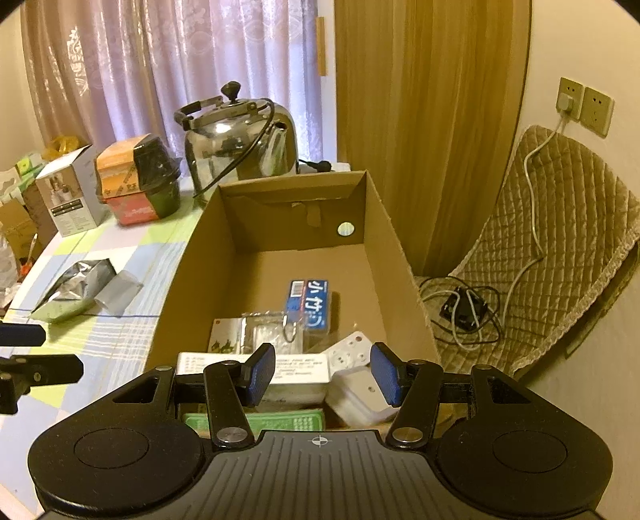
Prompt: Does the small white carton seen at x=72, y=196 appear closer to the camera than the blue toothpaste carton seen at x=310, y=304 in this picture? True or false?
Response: false

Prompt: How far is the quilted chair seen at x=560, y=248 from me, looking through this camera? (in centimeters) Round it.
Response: Maybe 46 cm.

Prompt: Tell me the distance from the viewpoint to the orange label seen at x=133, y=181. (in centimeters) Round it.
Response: Around 47 cm.

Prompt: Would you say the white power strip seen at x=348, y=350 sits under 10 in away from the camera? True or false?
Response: false

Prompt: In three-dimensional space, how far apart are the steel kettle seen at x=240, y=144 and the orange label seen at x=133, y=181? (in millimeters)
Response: Somewhere around 228 mm.

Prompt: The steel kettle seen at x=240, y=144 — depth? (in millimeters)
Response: Maybe 455 mm.

